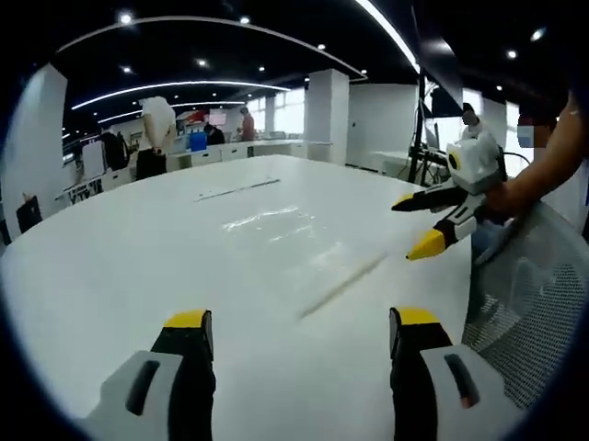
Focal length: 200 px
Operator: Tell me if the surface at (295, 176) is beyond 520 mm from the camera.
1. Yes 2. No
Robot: 1
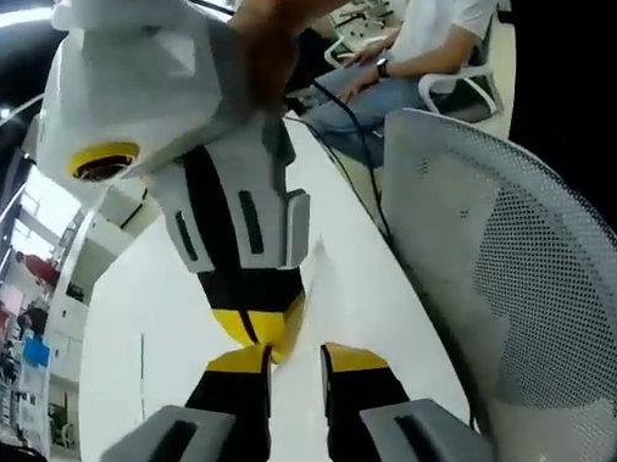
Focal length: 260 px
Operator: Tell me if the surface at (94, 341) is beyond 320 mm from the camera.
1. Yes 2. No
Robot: 1
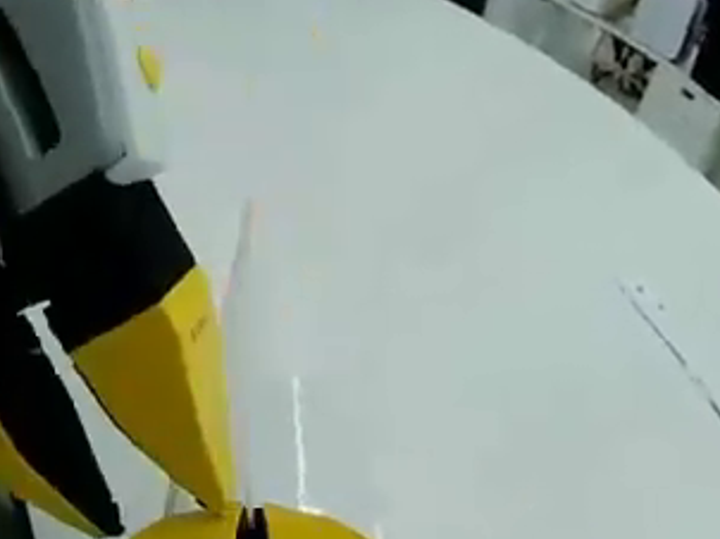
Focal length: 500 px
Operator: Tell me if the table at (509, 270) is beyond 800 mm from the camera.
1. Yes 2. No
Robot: 2
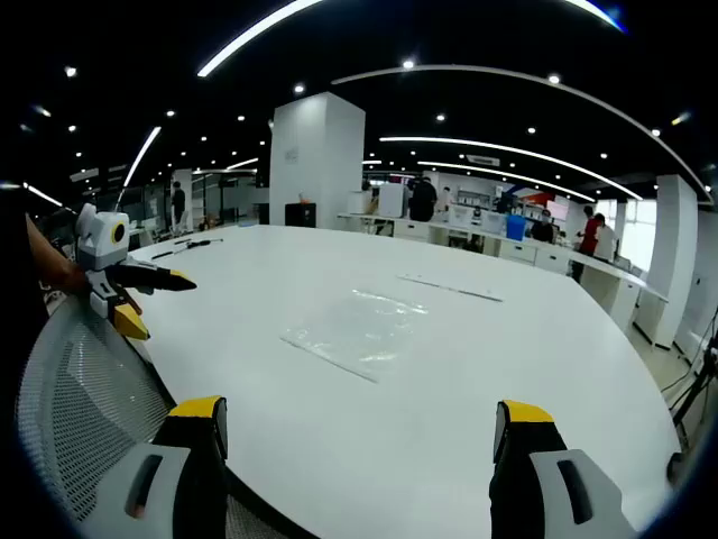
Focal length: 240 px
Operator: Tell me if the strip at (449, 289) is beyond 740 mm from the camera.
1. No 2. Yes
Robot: 1
